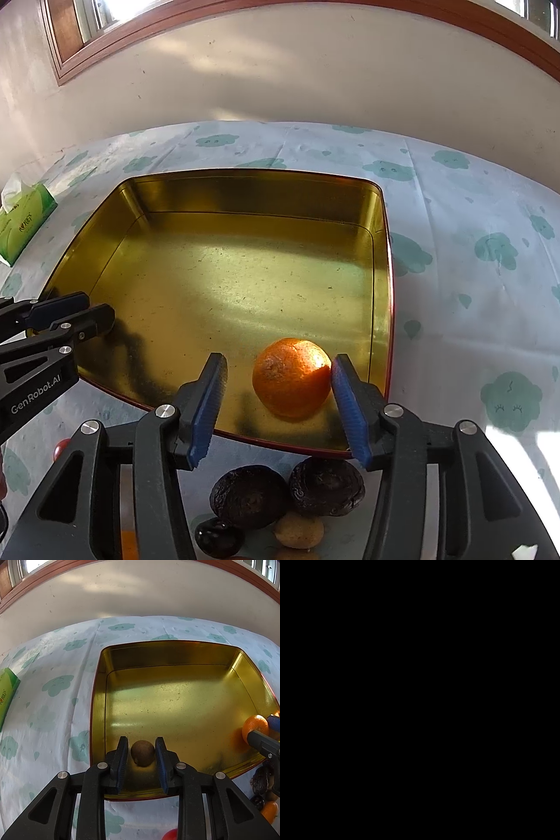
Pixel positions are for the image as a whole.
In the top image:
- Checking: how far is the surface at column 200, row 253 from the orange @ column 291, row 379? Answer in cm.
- roughly 14.0 cm
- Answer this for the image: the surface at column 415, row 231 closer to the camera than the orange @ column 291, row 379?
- nope
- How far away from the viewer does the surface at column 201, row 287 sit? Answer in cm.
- 19.4 cm.
